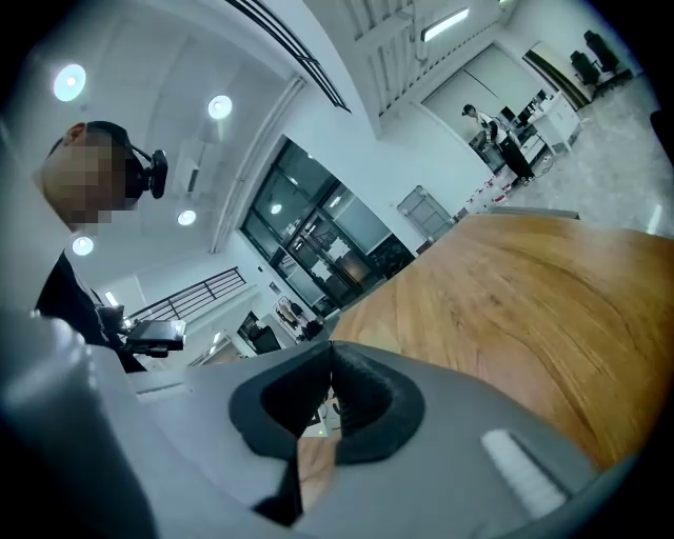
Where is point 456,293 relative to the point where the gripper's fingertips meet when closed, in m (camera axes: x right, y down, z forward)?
(0.318, 0.018, 0.246)

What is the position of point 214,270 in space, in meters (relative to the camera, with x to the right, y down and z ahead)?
(-3.804, 0.134, 4.293)

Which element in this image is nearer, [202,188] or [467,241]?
[467,241]

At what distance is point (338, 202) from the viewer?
135.92 inches

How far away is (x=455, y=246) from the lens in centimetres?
53.6

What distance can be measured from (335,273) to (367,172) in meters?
2.381

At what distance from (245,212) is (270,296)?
265.5 cm

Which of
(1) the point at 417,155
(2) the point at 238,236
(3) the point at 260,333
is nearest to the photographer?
(3) the point at 260,333

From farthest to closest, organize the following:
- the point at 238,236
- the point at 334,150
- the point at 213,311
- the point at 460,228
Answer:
the point at 238,236 → the point at 213,311 → the point at 334,150 → the point at 460,228

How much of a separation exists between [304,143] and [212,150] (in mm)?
2090

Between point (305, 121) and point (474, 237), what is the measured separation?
13.099ft

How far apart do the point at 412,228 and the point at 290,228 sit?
289.0cm

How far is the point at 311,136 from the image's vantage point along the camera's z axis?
2.861 metres

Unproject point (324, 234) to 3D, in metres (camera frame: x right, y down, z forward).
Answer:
(-0.267, -0.761, 3.793)

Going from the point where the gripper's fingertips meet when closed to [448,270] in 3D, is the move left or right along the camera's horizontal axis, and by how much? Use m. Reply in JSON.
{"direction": "right", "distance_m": 0.380}

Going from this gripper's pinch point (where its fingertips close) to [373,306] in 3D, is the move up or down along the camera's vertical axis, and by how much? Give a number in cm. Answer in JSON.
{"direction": "down", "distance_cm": 15.3}

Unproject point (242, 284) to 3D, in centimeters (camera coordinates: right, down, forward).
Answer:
(-298.6, 61.0, 467.9)

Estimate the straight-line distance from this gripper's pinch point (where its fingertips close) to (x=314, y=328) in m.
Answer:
4.127

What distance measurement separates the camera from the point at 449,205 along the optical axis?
236.3 cm

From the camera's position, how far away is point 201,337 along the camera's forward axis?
3.388 meters

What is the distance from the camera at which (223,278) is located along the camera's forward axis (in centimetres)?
436.5

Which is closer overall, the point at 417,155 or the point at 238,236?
the point at 417,155

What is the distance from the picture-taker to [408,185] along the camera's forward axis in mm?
2543

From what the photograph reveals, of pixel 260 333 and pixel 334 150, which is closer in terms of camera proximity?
pixel 260 333

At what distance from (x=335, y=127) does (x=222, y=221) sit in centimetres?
385.0

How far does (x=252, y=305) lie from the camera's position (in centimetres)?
514.3

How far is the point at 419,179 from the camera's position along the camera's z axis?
2.427 meters
